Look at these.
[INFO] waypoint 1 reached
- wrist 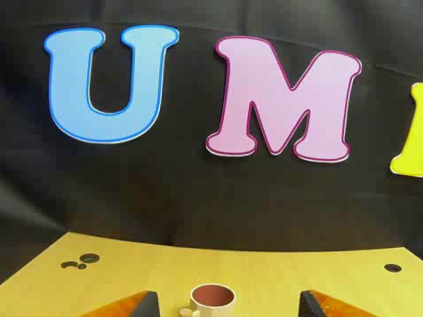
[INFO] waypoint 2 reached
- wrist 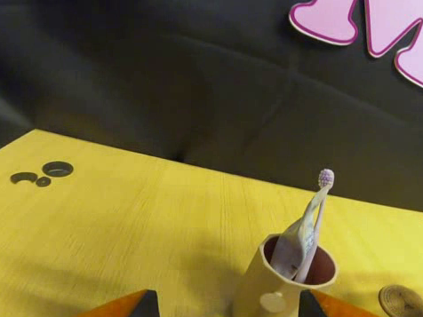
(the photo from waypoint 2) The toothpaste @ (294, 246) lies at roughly 21.5cm from the camera.
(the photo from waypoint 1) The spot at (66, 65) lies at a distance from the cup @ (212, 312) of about 70.8cm.
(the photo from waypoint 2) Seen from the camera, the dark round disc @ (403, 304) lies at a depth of 28.9cm.
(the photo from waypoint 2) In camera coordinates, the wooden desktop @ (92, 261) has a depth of 27.3cm.
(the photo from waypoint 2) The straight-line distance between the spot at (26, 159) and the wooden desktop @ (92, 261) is 27.0cm.
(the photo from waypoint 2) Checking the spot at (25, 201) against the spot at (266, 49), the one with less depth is the spot at (25, 201).
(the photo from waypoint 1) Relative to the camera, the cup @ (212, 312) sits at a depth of 38.2cm.
